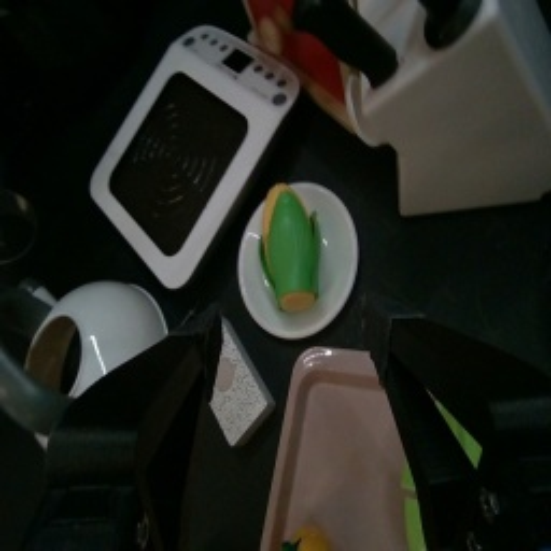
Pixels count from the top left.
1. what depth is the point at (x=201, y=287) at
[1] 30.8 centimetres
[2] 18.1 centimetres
1
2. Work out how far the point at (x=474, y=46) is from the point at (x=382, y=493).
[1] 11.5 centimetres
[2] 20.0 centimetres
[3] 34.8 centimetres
2
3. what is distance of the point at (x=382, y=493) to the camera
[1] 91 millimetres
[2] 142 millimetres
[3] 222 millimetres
3
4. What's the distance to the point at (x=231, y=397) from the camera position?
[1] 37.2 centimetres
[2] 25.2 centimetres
2
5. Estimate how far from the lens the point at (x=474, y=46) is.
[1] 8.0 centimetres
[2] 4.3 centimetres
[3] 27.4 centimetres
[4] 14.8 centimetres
4
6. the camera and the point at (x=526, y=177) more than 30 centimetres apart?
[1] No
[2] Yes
1
